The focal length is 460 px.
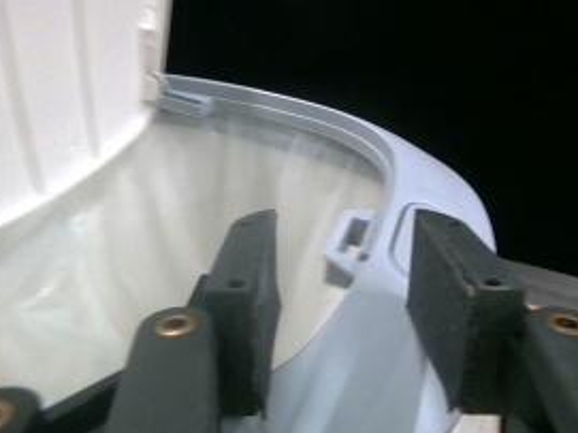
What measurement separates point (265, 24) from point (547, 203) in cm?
78.2

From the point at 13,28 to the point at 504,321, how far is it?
168 millimetres

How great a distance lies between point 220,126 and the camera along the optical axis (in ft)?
0.781

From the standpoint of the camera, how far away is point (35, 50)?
0.163 m

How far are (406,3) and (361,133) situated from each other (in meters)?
0.907

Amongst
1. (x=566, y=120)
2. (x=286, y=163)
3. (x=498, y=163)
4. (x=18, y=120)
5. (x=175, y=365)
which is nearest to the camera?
(x=175, y=365)

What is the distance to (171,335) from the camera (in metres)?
0.068

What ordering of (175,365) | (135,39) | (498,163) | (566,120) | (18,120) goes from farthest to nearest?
(498,163), (566,120), (135,39), (18,120), (175,365)

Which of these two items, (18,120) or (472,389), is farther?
(18,120)

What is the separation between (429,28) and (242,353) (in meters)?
1.067

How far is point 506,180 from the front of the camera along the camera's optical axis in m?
1.095

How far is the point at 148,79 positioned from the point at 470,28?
3.089ft

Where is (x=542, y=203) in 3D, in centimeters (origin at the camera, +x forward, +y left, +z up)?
(109.0, -61.0, 3.0)

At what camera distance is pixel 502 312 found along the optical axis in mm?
71

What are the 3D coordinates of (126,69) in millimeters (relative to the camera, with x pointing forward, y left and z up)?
(209, 73, 66)

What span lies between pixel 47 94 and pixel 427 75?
99.9 centimetres

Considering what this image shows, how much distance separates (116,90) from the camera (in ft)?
0.684

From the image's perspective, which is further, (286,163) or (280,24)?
(280,24)

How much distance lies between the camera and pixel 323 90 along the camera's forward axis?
3.637ft

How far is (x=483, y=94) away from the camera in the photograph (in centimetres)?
102.6

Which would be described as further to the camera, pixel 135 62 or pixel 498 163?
pixel 498 163

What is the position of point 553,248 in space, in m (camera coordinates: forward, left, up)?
(1.133, -0.661, -0.080)

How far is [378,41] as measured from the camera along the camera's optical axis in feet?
3.376
